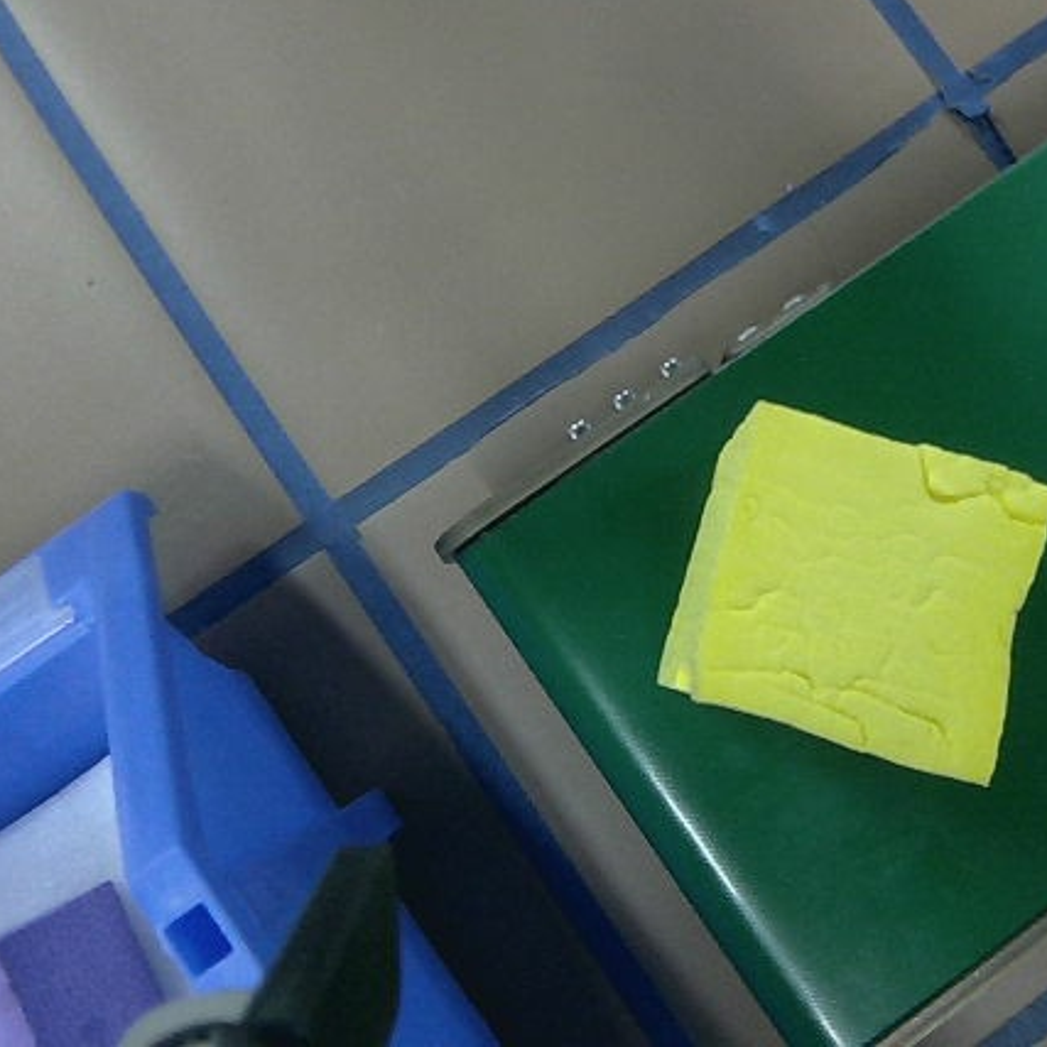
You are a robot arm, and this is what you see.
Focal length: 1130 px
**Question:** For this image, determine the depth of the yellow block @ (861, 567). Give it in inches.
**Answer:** Its depth is about 9.2 inches.

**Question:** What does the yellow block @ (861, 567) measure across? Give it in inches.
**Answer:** I'd say 2.6 inches.

